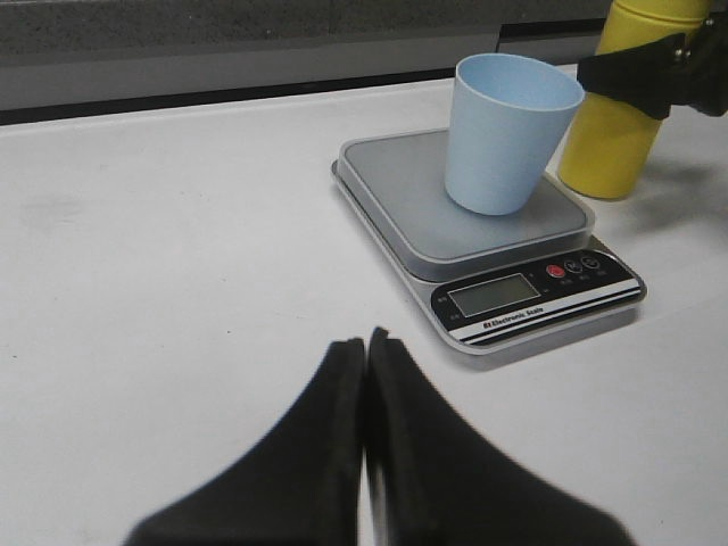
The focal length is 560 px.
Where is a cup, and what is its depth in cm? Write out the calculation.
Pixel: (506, 152)
Opposite edges: (455, 202), (532, 60)
Size in pixels = √((532 - 455)² + (202 - 60)²) = 162 px
True size ≈ 10.1 cm
Depth = focal length × true size / size in pixels = 560 × 10.1 / 162 = 34.9 cm
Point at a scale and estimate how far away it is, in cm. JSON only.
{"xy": [498, 283], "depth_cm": 34.6}
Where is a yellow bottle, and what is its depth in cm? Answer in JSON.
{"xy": [610, 139], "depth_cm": 43.6}
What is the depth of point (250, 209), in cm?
41.2
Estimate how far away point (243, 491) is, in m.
0.064
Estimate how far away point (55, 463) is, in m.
0.256
